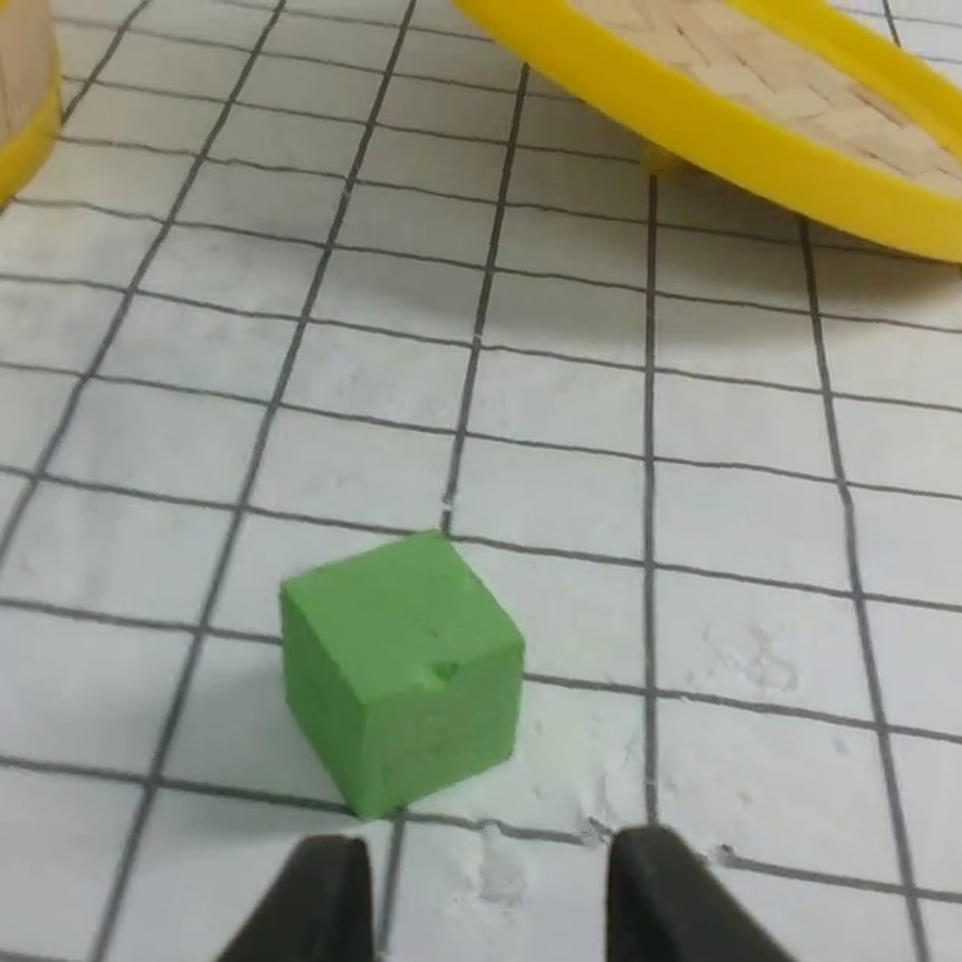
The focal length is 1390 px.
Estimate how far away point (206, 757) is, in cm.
27.0
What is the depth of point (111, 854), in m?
0.254
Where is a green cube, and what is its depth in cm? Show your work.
Position in the image: (405, 641)
Edges: (355, 556), (454, 781)
Span in pixels = √((454 − 355)² + (781 − 556)²) = 246 px
True span ≈ 4.7 cm
Distance = focal length × true span ÷ span in pixels = 1390 × 4.7 ÷ 246 = 26.6 cm
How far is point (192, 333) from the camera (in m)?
0.372
